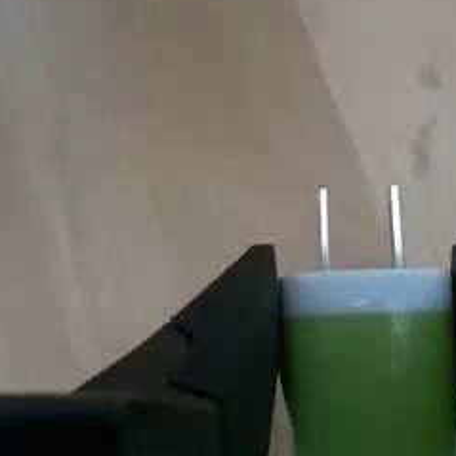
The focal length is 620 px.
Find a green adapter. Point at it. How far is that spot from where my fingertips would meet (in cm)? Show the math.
Where the fingertips would meet: at (361, 270), depth ≈ 10.9 cm
Green adapter: at (369, 357), depth ≈ 8.7 cm
Ahead = object depth - fingertip depth = 8.7 - 10.9 = -2.2 cm
Right of the fingertips ≈ -0.1 cm
Down from the fingertips ≈ 0.9 cm
Distance = √(ahead² + right² + down²) = √((-2.2)² + (-0.1)² + 0.9²) = 2.4 cm
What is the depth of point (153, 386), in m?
0.06
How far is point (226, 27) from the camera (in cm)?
15.3
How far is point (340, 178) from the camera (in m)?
0.14
